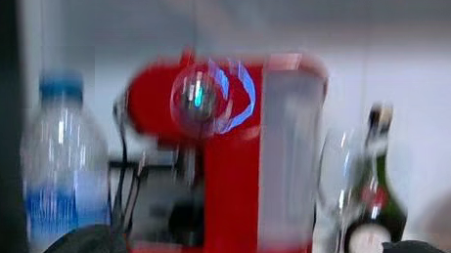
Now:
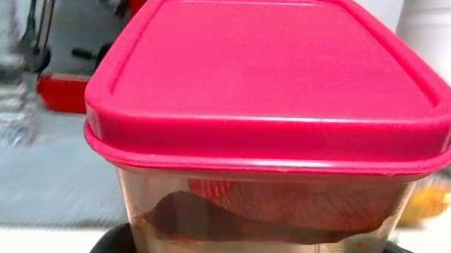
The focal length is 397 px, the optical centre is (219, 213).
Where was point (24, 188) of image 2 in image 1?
out of view
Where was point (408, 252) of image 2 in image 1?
out of view
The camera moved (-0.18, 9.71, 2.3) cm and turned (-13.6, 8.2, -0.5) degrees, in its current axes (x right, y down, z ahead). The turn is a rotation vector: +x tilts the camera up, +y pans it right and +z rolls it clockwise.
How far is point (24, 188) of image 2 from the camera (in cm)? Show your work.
Match in image 1: out of view, so can't triangulate
Estimated depth ~ 19.9 cm
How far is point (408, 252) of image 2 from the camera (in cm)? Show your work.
Match in image 1: out of view, so can't triangulate
Estimated depth ~ 8.4 cm
